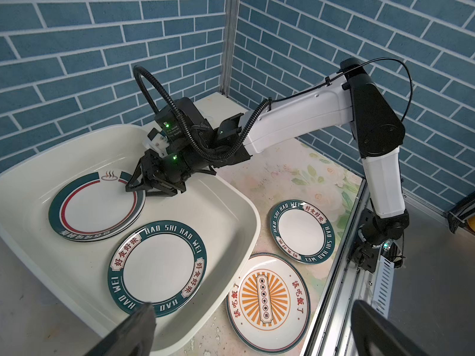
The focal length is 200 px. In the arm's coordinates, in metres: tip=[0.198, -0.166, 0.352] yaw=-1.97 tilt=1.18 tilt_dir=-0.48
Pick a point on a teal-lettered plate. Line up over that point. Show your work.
Teal-lettered plate: at (157, 267)
Going straight down, the gripper lands: below the image
Offset right in the image ≈ -0.125 m
Offset up in the image ≈ 0.132 m
Image right, in the arm's axes = (cos(yaw), sin(yaw)) = (cos(-1.97), sin(-1.97)) = (-0.389, -0.921)
Image up, in the arm's axes = (-sin(yaw), cos(yaw)) = (0.921, -0.389)
Move = offset right · image right + offset up · image up = -0.125 · (-0.389, -0.921) + 0.132 · (0.921, -0.389) = (0.170, 0.064) m
Target = tip + move = (0.198, -0.166) + (0.170, 0.064) = (0.368, -0.102) m
Length of the move = √(0.170² + 0.064²) = 0.182 m
Lined up to begin with (within 0.02 m)? 0.182 ≥ 0.02, so no
